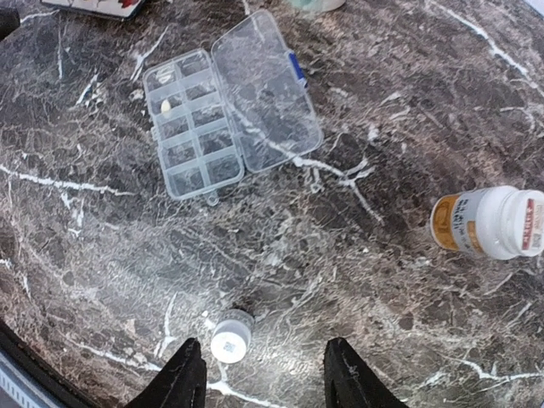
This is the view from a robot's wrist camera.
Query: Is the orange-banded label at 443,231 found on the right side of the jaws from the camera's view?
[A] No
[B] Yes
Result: B
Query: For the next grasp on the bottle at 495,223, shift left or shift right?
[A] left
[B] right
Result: B
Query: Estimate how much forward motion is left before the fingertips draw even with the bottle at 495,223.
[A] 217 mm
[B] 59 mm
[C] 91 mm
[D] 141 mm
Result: B
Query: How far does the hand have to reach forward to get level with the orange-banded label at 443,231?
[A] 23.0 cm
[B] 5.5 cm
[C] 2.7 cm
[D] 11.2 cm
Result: D
